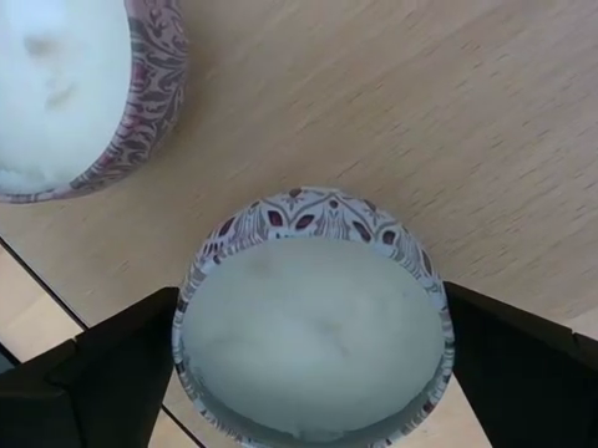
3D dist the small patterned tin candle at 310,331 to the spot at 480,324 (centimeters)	3.6
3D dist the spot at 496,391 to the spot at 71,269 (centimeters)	12.7
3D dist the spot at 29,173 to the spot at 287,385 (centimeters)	7.0
